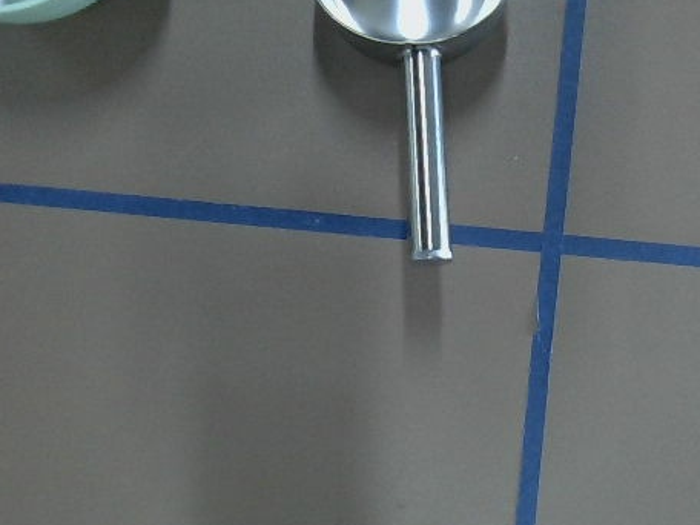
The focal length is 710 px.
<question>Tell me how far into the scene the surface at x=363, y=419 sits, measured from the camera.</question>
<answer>35 centimeters</answer>
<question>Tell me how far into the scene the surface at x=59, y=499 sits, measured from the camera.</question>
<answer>37 centimeters</answer>
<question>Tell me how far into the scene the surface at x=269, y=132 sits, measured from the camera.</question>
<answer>37 centimeters</answer>
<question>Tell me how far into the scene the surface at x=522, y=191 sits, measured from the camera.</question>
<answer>35 centimeters</answer>
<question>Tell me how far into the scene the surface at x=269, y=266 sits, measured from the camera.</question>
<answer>36 centimeters</answer>
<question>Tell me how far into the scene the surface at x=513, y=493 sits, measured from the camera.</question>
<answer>34 centimeters</answer>
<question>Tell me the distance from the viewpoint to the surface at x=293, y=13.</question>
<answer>37 centimeters</answer>
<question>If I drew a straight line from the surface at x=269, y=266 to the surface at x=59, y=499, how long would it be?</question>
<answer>16 centimeters</answer>
